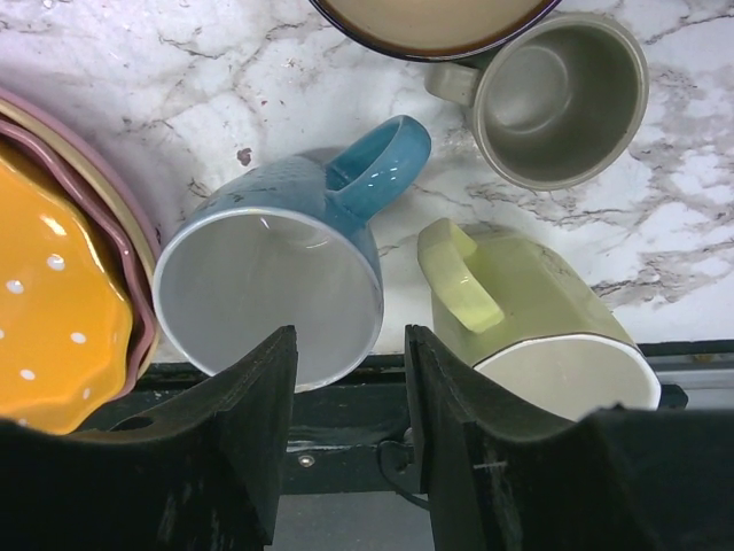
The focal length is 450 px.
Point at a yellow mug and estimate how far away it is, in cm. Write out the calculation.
Location: (516, 315)
Edge pixels: (419, 253), (658, 398)
Apparent span = sqrt((658 - 419)**2 + (398 - 253)**2) = 280 px
True span ~ 11.0 cm
Depth = focal length * true span / apparent span = 450 * 11.0 / 280 = 17.7 cm
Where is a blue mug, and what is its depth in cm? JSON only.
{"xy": [276, 251], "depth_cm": 25.5}
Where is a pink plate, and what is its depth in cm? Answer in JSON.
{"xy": [72, 183], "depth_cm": 19.2}
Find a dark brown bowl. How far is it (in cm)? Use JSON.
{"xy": [447, 54], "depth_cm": 15.9}
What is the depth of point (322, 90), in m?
0.22
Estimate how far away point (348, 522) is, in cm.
40.8
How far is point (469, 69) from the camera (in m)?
0.17
